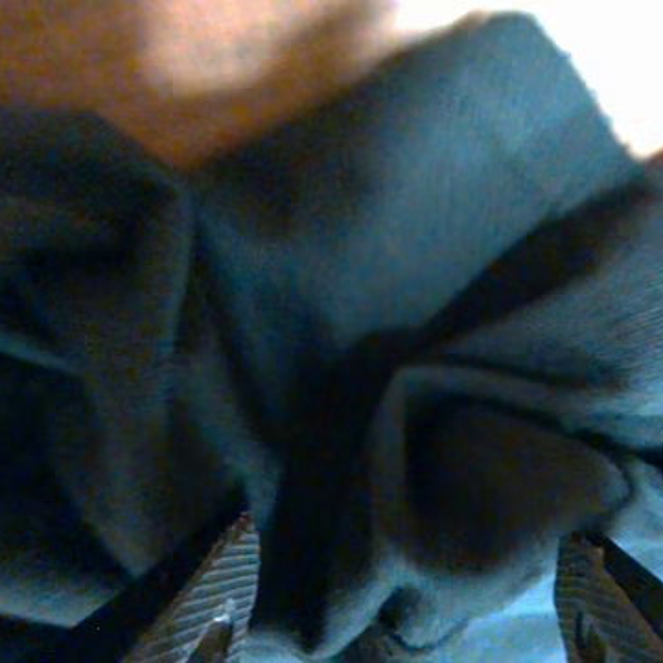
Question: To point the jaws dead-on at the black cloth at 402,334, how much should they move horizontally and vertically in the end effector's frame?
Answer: It's 1 millimeter left and 20 millimeters up.

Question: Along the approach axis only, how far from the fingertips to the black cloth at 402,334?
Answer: Around 35 millimeters forward.

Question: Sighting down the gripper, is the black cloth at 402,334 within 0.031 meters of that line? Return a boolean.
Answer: true

